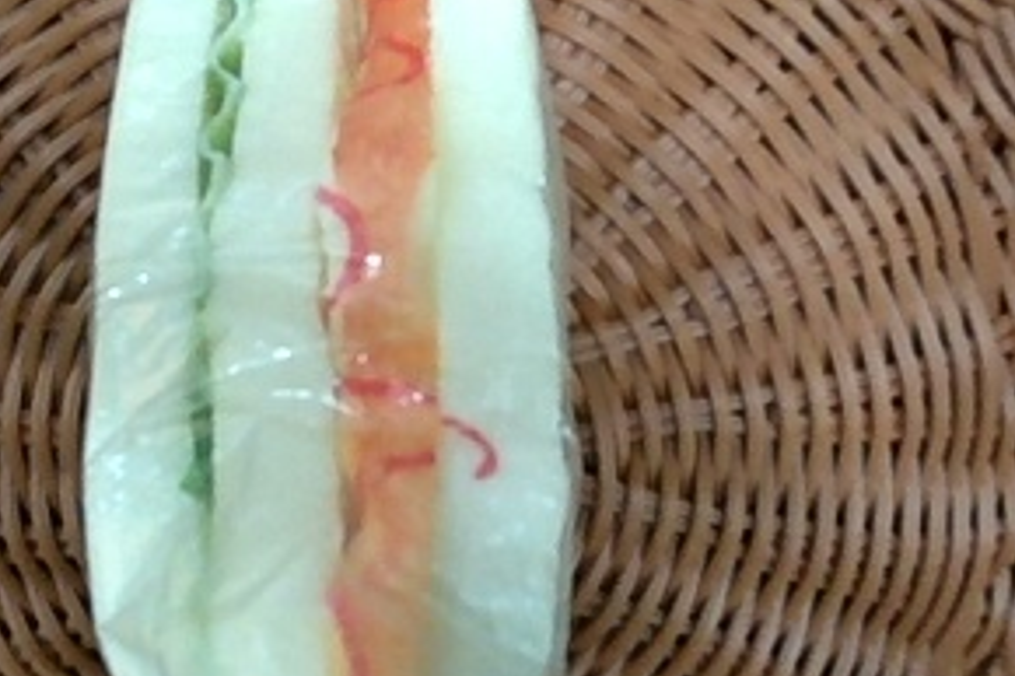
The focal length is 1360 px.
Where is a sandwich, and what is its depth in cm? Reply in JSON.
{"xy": [334, 509], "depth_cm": 12.9}
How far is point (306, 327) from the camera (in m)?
0.136
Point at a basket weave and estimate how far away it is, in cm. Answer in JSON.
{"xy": [992, 264], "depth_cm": 20.9}
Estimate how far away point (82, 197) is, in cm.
21.2
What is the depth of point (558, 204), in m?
0.151
